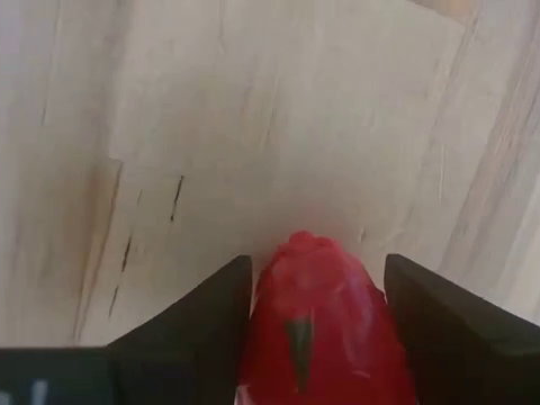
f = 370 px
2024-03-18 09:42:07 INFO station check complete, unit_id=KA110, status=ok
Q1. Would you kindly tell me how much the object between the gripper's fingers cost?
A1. Sorry, I can't tell from the photo.

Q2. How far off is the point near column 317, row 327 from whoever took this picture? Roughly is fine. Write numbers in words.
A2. Eighty-two millimetres

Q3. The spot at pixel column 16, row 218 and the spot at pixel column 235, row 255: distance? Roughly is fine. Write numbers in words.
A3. Sixty millimetres

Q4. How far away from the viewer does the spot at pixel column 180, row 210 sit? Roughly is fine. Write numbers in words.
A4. One hundred seven millimetres

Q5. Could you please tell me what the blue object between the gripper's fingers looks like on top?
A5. The object between the fingers is actually red, not blue, and it has a bumpy tip.

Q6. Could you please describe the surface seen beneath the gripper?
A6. It is a pale wooden surface with visible grain and a few dark streaks.

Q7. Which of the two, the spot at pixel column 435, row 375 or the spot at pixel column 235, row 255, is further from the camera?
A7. The spot at pixel column 235, row 255

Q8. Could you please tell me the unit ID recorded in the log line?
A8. The unit ID is KA110.

